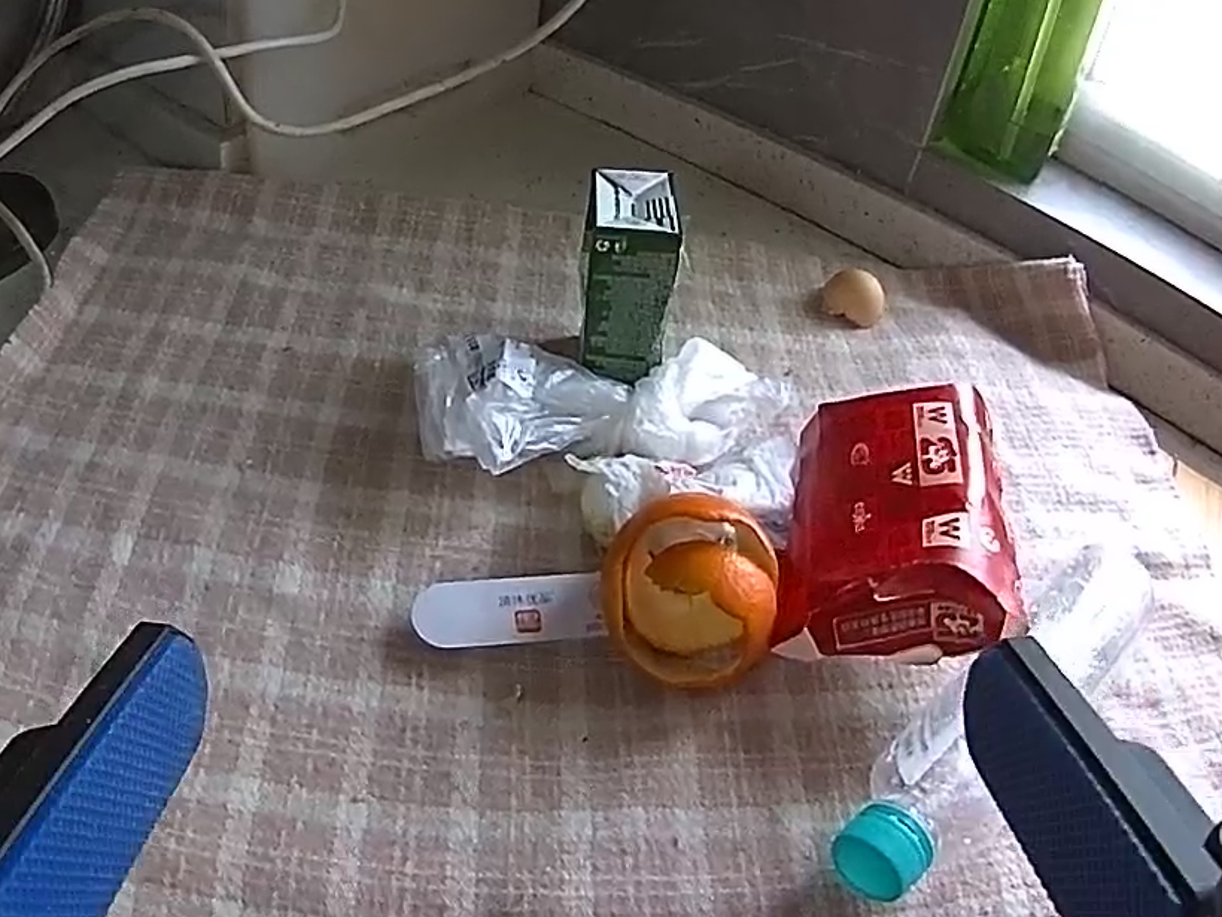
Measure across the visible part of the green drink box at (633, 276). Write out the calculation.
Actual size ≈ 4.4 cm
Edge pixels: (580, 274), (678, 279)
Size in the image = √((678 - 580)² + (279 - 274)²) = 98 px
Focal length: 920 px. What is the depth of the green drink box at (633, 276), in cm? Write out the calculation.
Depth = focal length · actual size / size in the image = 920 · 4.4 / 98 = 41.3 cm
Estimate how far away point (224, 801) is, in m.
0.283
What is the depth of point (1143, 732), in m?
0.329
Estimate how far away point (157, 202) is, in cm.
53.1
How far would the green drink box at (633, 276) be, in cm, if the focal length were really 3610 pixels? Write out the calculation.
Depth = focal length · actual size / size in the image = 3610 · 4.4 / 98 = 162.1 cm
